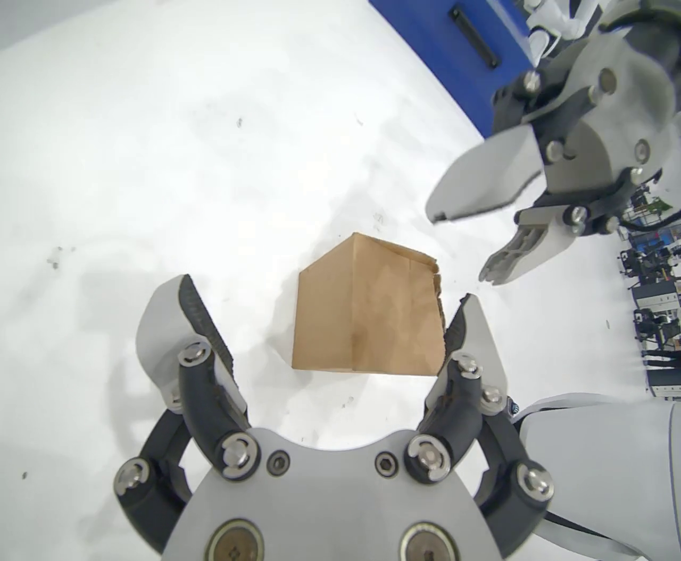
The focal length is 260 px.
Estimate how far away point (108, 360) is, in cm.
14.0
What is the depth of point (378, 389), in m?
0.232
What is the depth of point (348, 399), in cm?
21.4
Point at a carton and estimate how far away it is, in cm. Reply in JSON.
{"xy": [368, 314], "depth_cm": 14.3}
